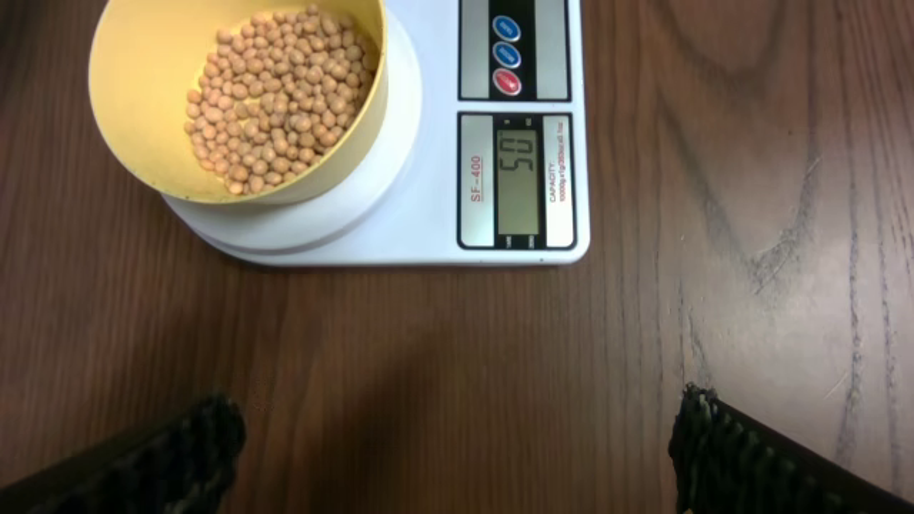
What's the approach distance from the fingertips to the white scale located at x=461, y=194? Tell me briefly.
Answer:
5.3 inches along the approach axis.
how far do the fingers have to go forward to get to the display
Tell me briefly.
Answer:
Estimated 5.9 inches.
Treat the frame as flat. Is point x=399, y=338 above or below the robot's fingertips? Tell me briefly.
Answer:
Point x=399, y=338 appears above the robot's fingertips in the frame.
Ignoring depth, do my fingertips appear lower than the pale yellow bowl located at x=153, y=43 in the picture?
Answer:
Yes.
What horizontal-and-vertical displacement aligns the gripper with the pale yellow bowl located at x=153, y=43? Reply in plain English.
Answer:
5.1 inches to the left and 2.7 inches up to line up with the pale yellow bowl.
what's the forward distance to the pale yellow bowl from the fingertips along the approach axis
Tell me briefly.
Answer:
5.7 inches or so.
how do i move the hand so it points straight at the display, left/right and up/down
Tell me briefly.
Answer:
I'd say 1.1 inches to the right and 0.9 inches up.
